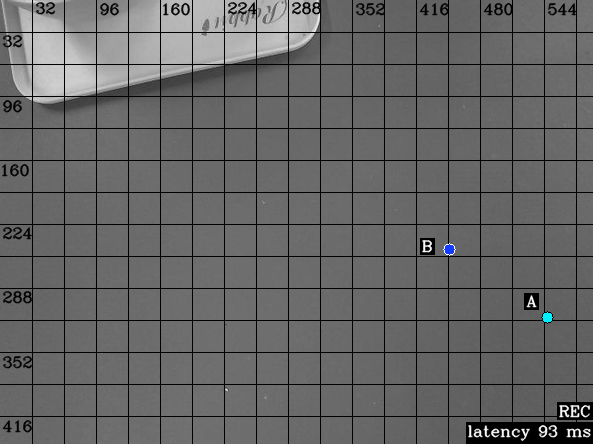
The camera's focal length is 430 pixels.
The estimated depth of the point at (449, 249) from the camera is 40.3 centimetres.
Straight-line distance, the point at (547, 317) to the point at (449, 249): 10.8 centimetres.
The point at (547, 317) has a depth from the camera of 39.5 centimetres.
